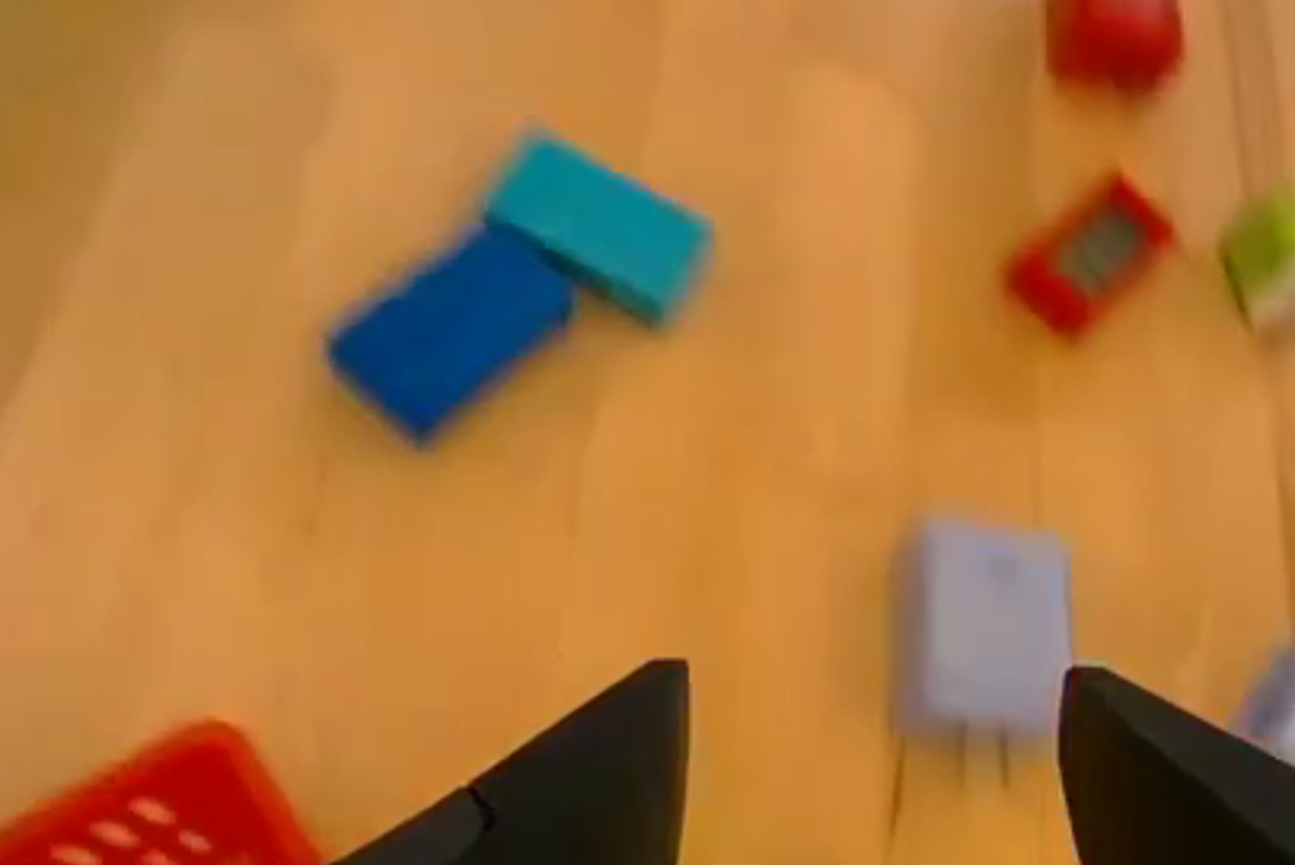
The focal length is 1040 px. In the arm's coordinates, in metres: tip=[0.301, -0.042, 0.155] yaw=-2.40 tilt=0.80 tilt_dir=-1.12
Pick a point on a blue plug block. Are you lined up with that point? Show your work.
Blue plug block: at (486, 304)
Where the gripper would land if it went straight down: (628, 863)
Offset right in the picture ≈ -0.050 m
Offset up in the picture ≈ 0.142 m
Picture right, in the arm's axes = (cos(yaw), sin(yaw)) = (cos(-2.40), sin(-2.40)) = (-0.737, -0.675)
Picture up, in the arm's axes = (-sin(yaw), cos(yaw)) = (0.675, -0.737)
Move = offset right * picture right + offset up * picture up = -0.050 * (-0.737, -0.675) + 0.142 * (0.675, -0.737) = (0.133, -0.071) m
New position = tip + move = (0.301, -0.042) + (0.133, -0.071) = (0.434, -0.113) m
Distance to move = sqrt(0.133^2 + (-0.071)^2) = 0.151 m
Lined up (within 0.02 m)? 0.151 >= 0.02, so no
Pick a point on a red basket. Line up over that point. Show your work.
Red basket: at (173, 831)
Where the gripper would land if it went straight down: (628, 863)
Offset right in the picture ≈ -0.097 m
Offset up in the picture ≈ 0.001 m
Picture right, in the arm's axes = (cos(yaw), sin(yaw)) = (cos(-2.40), sin(-2.40)) = (-0.737, -0.675)
Picture up, in the arm's axes = (-sin(yaw), cos(yaw)) = (0.675, -0.737)
Move = offset right * picture right + offset up * picture up = -0.097 * (-0.737, -0.675) + 0.001 * (0.675, -0.737) = (0.072, 0.065) m
New position = tip + move = (0.301, -0.042) + (0.072, 0.065) = (0.373, 0.023) m
Distance to move = sqrt(0.072^2 + 0.065^2) = 0.097 m
Lined up before the move (within 0.02 m)? 0.097 >= 0.02, so no
